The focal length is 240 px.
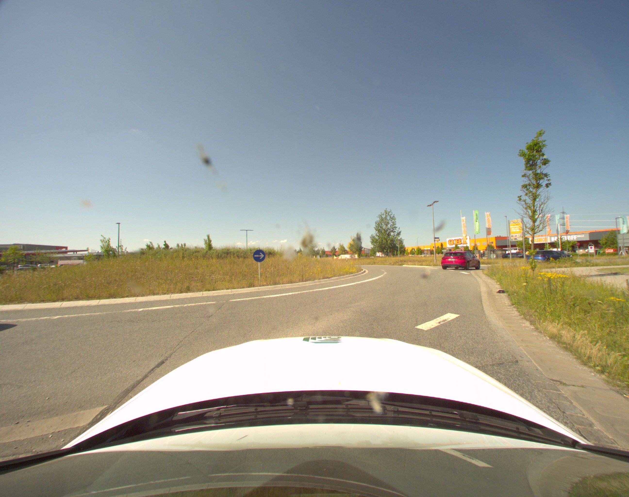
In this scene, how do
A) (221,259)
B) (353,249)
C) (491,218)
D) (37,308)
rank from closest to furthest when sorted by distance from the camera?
(37,308)
(221,259)
(491,218)
(353,249)

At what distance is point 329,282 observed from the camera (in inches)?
434

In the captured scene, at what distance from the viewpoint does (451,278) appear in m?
11.8

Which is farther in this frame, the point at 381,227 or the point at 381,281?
the point at 381,227

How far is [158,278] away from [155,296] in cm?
349

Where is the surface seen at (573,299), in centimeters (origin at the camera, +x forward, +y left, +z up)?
(598, -648, -130)

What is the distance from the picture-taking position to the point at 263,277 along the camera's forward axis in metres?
10.7

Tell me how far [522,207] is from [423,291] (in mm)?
6555

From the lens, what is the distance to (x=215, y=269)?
1274 cm

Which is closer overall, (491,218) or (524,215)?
(524,215)

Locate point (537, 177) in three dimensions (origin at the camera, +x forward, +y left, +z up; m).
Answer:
(10.07, -9.36, 2.93)

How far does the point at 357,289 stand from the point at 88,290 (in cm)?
965

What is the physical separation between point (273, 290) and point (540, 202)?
12.0 meters

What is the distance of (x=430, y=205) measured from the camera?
27.6 metres

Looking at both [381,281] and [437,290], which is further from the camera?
[381,281]

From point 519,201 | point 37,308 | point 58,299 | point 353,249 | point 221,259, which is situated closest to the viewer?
point 37,308

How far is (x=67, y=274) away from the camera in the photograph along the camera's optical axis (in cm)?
1188

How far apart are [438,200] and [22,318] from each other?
28909 millimetres

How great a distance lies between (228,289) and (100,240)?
161ft

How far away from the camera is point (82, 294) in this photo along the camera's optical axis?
817 cm

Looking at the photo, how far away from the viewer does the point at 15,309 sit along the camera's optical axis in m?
7.04

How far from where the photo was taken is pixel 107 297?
7855mm

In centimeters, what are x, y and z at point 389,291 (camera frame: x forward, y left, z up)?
(822, -247, -154)
